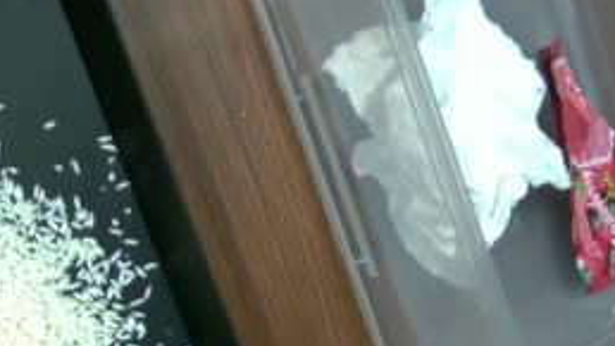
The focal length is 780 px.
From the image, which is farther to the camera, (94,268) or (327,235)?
(327,235)

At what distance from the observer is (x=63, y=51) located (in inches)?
13.42

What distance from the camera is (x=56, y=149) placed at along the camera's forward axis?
1.098ft

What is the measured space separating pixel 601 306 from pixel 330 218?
6.89 inches

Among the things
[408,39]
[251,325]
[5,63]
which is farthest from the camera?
[251,325]

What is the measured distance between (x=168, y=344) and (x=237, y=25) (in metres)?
0.154

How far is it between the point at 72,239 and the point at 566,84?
268 mm

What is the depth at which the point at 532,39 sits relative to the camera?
0.444 metres

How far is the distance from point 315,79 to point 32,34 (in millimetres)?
133

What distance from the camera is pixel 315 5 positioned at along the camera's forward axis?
368 millimetres

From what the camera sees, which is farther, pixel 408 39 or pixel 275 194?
pixel 275 194

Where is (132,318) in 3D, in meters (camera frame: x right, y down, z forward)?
(-0.079, 0.065, 0.340)

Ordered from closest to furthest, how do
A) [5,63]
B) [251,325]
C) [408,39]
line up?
[408,39], [5,63], [251,325]

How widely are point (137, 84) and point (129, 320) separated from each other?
0.342ft

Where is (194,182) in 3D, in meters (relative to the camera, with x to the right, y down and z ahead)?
(-0.053, 0.005, 0.359)

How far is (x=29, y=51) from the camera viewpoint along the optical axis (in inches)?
13.19

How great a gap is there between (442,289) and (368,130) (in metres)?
0.089

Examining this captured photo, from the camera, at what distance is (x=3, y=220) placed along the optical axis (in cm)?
32.3

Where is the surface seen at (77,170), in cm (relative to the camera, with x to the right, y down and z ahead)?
(-10.2, -0.1, 33.8)

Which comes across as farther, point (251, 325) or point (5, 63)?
point (251, 325)

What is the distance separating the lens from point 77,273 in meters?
0.333

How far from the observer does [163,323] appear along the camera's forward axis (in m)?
0.346

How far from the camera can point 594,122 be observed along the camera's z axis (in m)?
0.431
